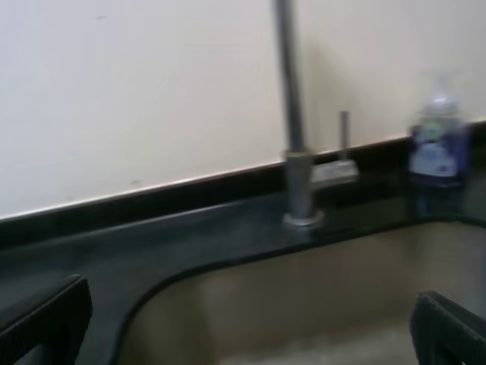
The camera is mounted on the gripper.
tool tip to the faucet, distance please
(Unit: millimeters) Number only.
Answer:
270
